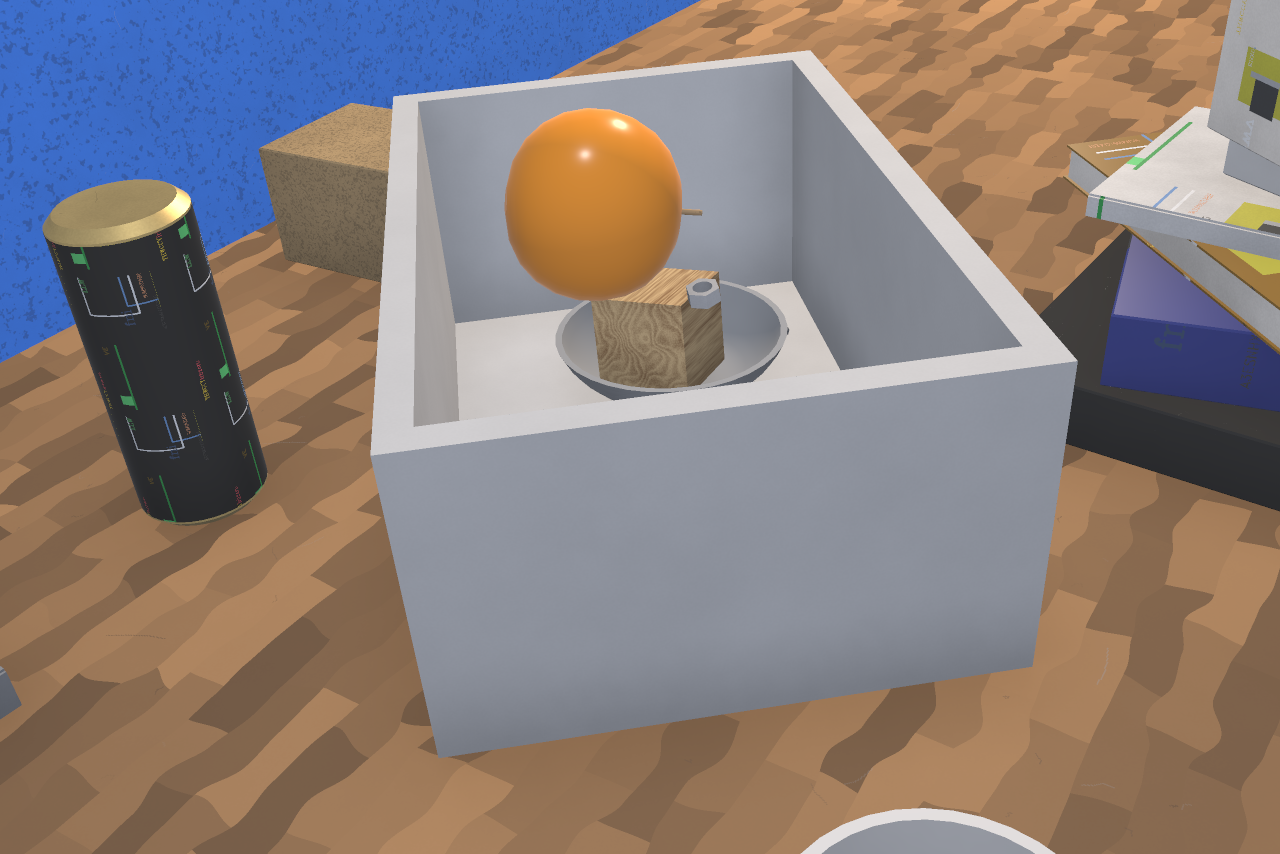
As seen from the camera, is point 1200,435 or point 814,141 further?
point 814,141

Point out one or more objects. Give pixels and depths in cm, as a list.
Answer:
- block (659,334): 53.8 cm

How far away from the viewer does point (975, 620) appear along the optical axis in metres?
0.409

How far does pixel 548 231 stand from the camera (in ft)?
1.631

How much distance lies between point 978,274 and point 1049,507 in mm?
78

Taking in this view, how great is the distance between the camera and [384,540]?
50.5 centimetres

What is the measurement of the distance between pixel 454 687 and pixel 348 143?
0.392m

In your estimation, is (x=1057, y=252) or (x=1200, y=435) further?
(x=1057, y=252)

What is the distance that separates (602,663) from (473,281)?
0.952 feet

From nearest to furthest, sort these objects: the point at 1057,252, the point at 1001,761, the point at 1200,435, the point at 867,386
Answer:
the point at 867,386 → the point at 1001,761 → the point at 1200,435 → the point at 1057,252

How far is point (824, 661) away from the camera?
409 mm

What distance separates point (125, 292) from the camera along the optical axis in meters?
0.457

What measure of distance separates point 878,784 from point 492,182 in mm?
348

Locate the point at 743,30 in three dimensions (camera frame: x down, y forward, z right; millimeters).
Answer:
(-328, 1042, 86)

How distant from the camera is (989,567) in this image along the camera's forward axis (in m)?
0.397

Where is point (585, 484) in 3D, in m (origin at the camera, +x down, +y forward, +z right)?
(0.016, 0.357, -0.015)

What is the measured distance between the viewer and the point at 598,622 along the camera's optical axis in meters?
0.386

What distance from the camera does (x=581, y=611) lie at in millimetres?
382
